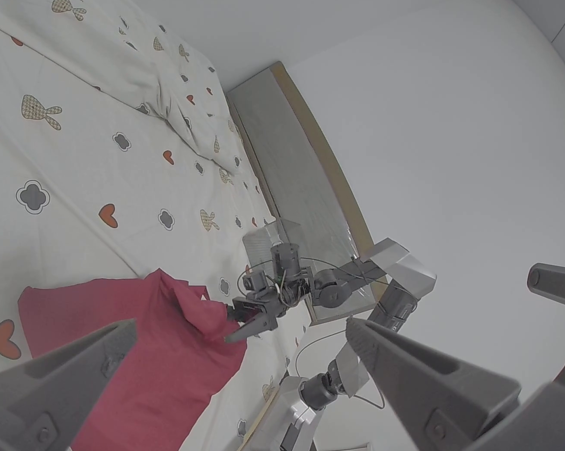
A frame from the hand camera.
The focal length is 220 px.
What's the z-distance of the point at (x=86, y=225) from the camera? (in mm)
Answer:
about 253 millimeters
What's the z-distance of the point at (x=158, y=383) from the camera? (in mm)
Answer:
about 257 millimeters
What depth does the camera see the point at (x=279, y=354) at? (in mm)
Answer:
about 684 millimeters
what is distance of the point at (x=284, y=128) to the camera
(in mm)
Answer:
about 1203 millimeters
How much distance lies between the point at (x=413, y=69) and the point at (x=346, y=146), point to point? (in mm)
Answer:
about 704 millimeters
